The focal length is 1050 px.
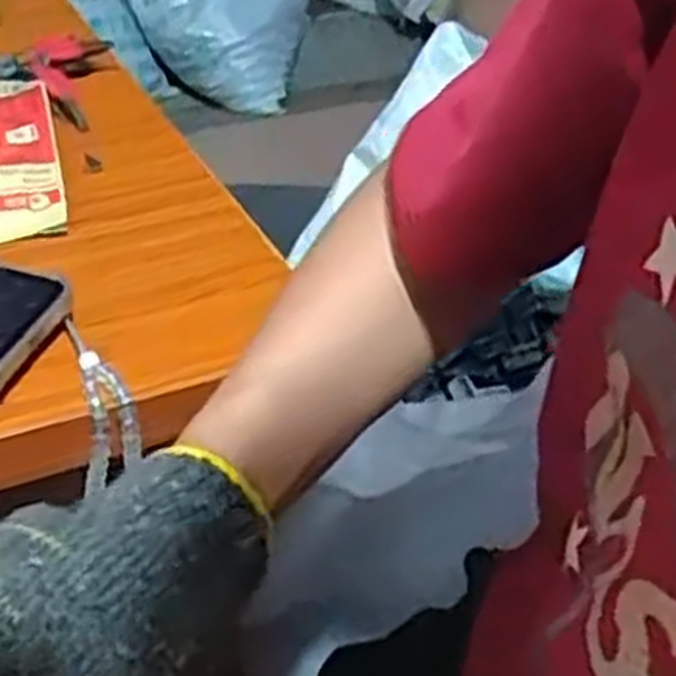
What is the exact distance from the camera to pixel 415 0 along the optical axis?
6.840 ft

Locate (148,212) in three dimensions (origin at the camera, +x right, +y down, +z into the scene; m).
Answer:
(-0.106, -0.070, 0.572)

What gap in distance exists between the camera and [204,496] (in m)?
0.28

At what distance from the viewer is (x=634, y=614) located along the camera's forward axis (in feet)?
0.78

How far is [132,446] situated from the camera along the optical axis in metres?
0.46

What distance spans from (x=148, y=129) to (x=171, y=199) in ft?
0.27

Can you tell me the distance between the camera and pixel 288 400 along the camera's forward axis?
323 millimetres

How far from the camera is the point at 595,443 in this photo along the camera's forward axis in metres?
0.29

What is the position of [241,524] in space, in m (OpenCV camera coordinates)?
(-0.027, 0.050, 0.286)

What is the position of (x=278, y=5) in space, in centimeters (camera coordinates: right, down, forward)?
(-11.1, -62.4, 191.6)

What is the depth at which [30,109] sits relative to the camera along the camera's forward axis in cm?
59.3

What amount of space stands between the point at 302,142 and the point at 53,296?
1.33 m

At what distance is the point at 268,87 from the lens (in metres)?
1.92

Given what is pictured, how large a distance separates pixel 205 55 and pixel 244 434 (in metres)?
1.62

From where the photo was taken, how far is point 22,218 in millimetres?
543
